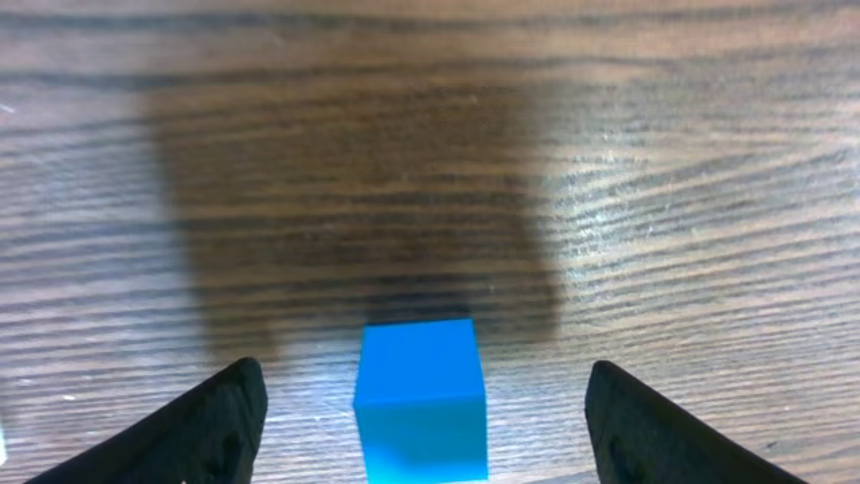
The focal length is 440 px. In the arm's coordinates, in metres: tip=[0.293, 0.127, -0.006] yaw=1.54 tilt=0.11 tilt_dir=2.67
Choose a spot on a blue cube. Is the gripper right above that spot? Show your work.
Blue cube: at (419, 395)
Going straight down, the gripper lands at: (429, 381)
Offset right in the picture ≈ -0.002 m
Offset up in the picture ≈ 0.007 m (measured in the arm's xy plane; from this camera angle, the point appears below the landing spot)
Picture right, in the arm's axes = (cos(yaw), sin(yaw)) = (cos(1.54), sin(1.54)) = (0.031, 1.000)
Picture up, in the arm's axes = (-sin(yaw), cos(yaw)) = (-1.000, 0.031)
Move = offset right × picture right + offset up × picture up = -0.002 × (0.031, 1.000) + 0.007 × (-1.000, 0.031) = (-0.007, -0.002) m
Target = tip + move = (0.293, 0.127) + (-0.007, -0.002) = (0.286, 0.125) m
Distance to move = √((-0.007)² + (-0.002)²) = 0.007 m
Lined up (within 0.02 m)? 0.007 < 0.02, so yes
